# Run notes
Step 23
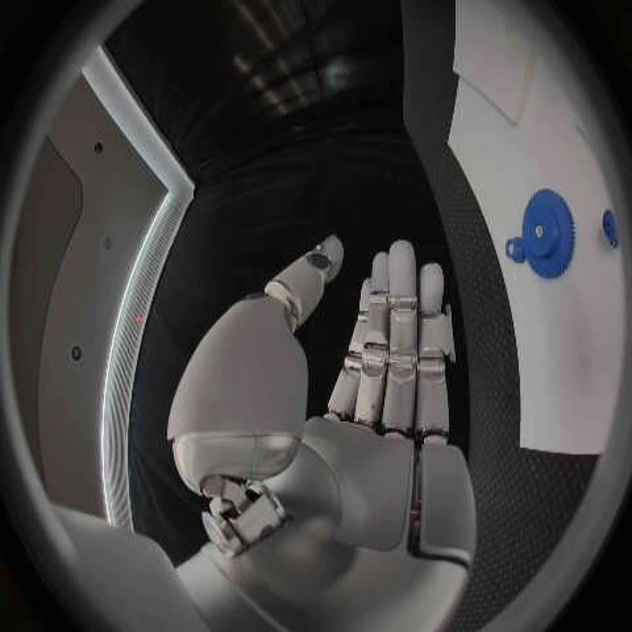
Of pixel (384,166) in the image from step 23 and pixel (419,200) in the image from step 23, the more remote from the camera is pixel (384,166) in the image from step 23.
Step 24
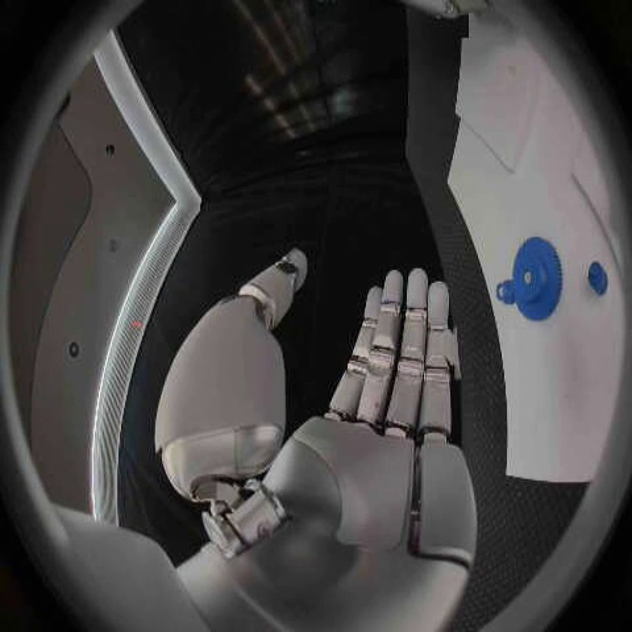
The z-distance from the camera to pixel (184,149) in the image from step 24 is 899 mm.
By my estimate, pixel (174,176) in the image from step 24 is 1027 mm from the camera.
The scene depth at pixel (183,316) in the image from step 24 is 938 mm.
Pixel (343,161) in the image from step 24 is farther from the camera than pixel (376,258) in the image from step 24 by 282 mm.
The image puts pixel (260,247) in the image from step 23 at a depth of 837 mm.
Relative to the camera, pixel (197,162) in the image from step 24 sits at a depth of 1053 mm.
